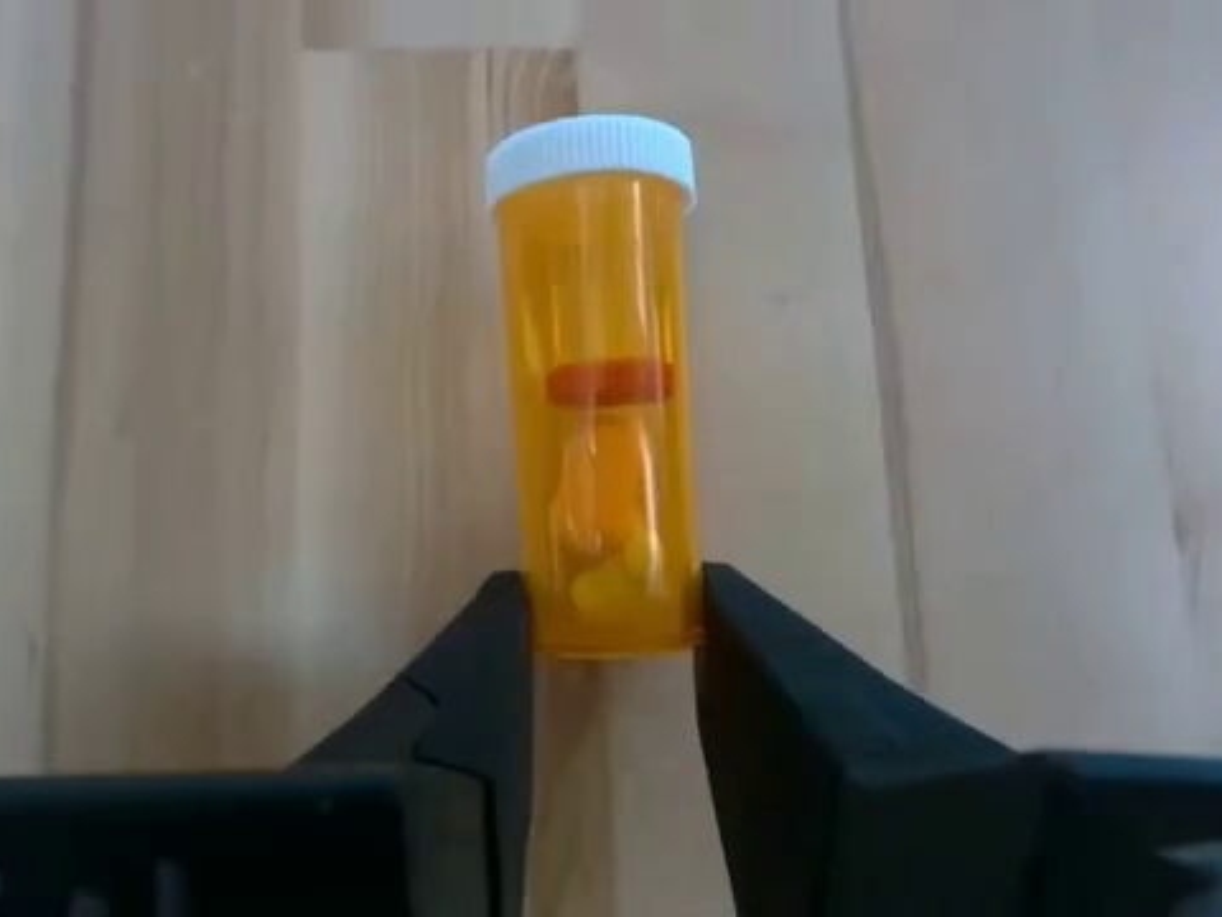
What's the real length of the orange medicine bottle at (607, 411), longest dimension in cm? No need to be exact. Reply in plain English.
Looks like 6 cm.
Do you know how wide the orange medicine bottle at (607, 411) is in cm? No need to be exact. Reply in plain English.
Around 2 cm, I'd say.
